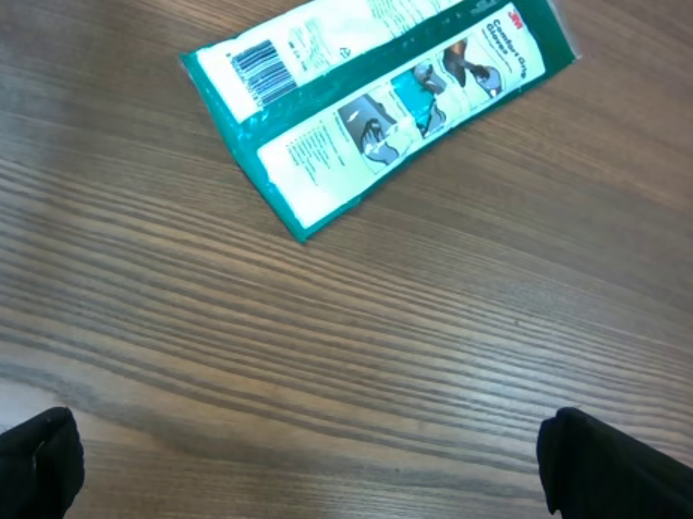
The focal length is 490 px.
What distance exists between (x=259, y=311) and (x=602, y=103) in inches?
13.24

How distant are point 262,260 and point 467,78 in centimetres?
20.3

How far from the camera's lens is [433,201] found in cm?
36.4

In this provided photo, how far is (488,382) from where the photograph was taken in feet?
1.21

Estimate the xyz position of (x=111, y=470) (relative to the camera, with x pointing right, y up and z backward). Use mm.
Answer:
(-142, -127, -282)

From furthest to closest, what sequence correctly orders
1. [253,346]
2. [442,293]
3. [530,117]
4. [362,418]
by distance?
[530,117] > [442,293] > [362,418] > [253,346]

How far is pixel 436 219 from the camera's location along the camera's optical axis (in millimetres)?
363

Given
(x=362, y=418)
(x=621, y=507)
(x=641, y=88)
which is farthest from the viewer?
(x=641, y=88)

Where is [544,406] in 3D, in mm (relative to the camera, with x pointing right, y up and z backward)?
(153, -114, -385)

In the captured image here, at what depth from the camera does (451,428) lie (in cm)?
35.8

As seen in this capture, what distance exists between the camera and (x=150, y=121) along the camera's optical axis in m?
0.30

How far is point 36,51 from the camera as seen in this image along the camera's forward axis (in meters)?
0.28

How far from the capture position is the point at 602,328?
0.41m

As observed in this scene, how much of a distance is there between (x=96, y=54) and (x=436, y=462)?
1.171 ft

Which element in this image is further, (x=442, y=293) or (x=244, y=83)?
(x=442, y=293)

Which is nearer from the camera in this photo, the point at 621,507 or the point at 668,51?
the point at 621,507

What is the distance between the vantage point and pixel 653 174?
436 millimetres

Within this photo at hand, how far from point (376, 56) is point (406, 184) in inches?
3.60

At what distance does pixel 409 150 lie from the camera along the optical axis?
0.35 meters

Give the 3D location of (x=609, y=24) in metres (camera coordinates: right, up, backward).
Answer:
(0.226, 0.202, -0.430)

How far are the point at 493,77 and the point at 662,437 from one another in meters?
0.33

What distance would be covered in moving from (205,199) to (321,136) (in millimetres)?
86

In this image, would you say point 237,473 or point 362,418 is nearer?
point 237,473
